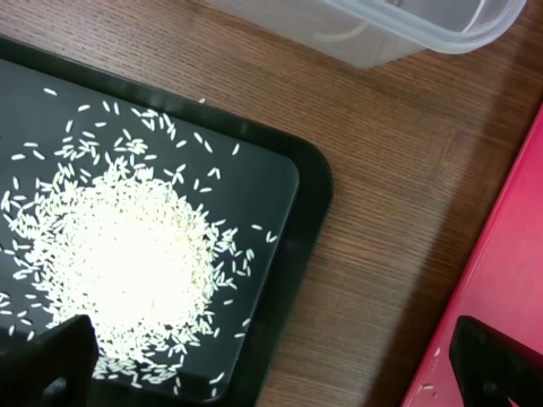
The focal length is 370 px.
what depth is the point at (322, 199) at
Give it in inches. I'd say 8.4 inches.
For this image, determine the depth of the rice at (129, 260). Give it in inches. Approximately 8.4 inches.
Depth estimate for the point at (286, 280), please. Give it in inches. 8.7 inches, roughly.
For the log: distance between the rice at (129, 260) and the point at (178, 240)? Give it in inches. Approximately 1.2 inches.
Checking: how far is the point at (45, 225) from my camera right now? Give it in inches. Approximately 8.1 inches.
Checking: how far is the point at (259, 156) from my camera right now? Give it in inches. Looks like 8.2 inches.
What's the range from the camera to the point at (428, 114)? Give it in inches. Depth: 8.5 inches.
